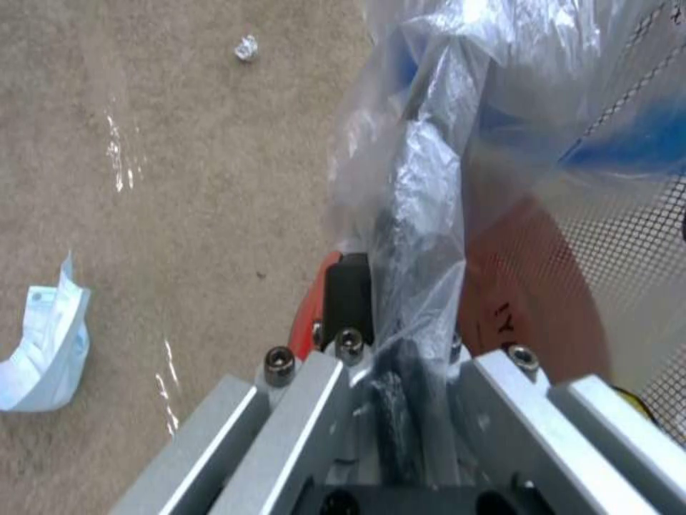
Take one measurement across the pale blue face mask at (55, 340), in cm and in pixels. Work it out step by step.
True size: about 6.9 cm
Edge pixels: (22, 328), (87, 353)
Apparent size = sqrt((87 - 22)^2 + (353 - 328)^2) = 70 px
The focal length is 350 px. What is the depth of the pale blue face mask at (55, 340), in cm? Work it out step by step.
Distance = focal length * true size / apparent size = 350 * 6.9 / 70 = 34.5 cm
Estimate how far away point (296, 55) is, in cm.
53.8
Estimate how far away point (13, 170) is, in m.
0.39
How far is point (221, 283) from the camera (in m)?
0.43
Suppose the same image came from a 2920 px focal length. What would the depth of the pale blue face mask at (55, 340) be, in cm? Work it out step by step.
Distance = focal length * true size / apparent size = 2920 * 6.9 / 70 = 287.8 cm
